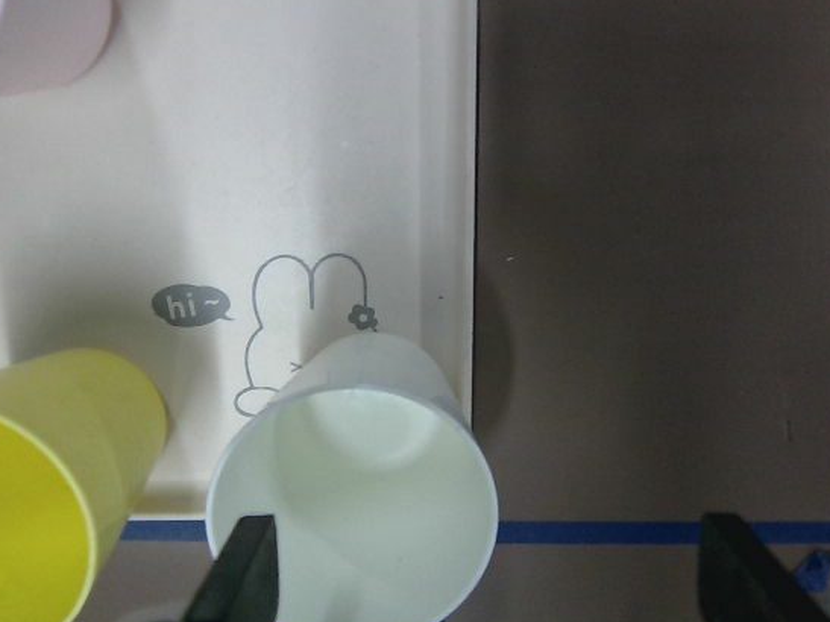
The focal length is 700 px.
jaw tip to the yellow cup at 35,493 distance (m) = 0.169
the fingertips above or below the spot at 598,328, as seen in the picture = below
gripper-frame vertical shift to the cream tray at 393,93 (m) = 0.112 up
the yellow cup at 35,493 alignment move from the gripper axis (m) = 0.150 to the left, then 0.024 down
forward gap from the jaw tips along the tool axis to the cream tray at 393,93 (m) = 0.099
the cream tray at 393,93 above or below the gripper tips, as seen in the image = above
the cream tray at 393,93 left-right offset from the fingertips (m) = 0.030 to the left
